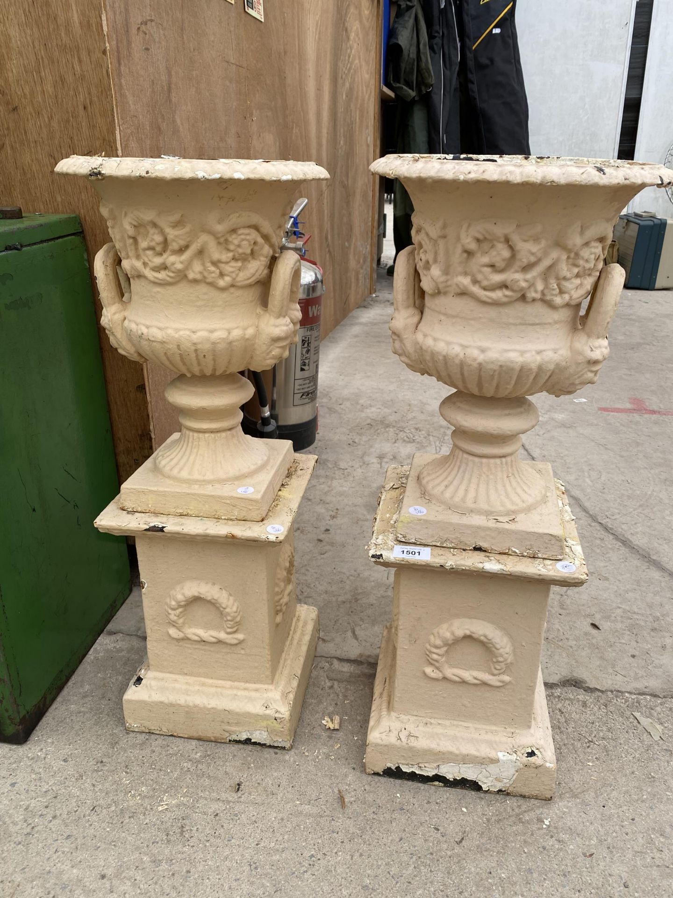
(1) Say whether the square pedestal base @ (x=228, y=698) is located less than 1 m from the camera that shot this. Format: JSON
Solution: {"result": false}
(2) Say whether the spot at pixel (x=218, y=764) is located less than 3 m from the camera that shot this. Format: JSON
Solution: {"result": true}
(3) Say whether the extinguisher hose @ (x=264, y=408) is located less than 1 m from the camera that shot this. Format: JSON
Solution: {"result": false}
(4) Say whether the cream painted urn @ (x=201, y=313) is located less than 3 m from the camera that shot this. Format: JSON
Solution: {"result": true}
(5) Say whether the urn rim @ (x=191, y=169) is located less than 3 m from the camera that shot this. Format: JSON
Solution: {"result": true}
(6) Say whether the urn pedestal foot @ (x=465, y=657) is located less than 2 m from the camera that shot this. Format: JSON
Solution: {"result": true}
